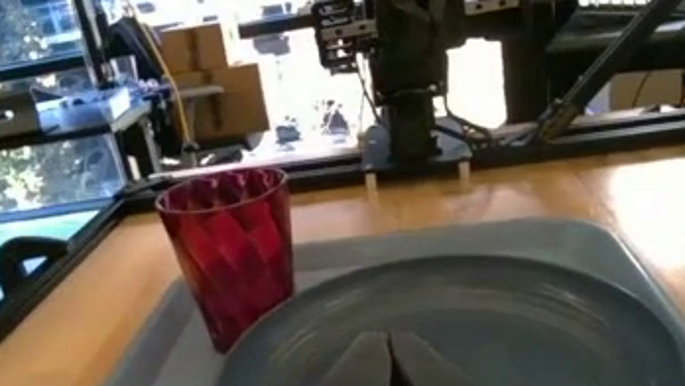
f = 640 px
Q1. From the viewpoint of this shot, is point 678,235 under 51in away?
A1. yes

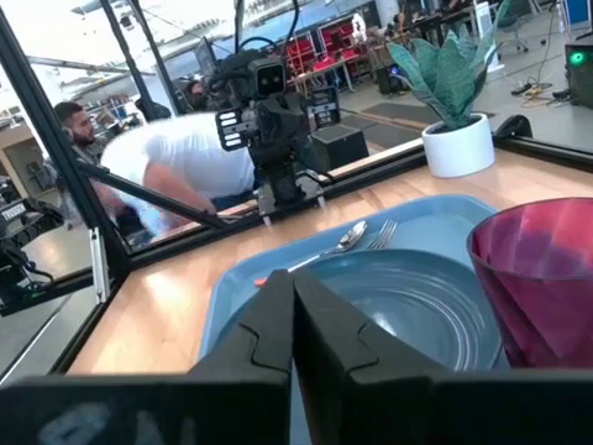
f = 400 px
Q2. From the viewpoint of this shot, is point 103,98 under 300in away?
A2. yes

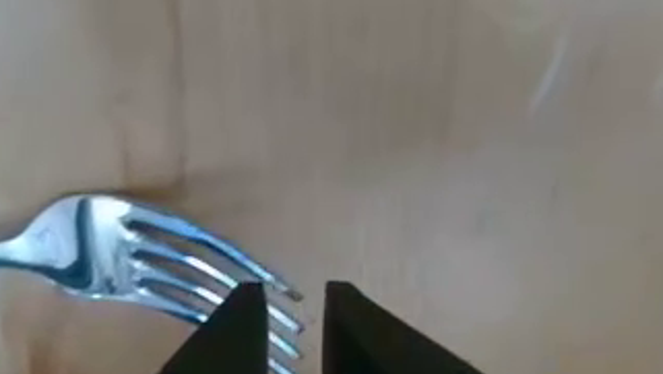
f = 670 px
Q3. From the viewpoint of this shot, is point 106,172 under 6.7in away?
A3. yes

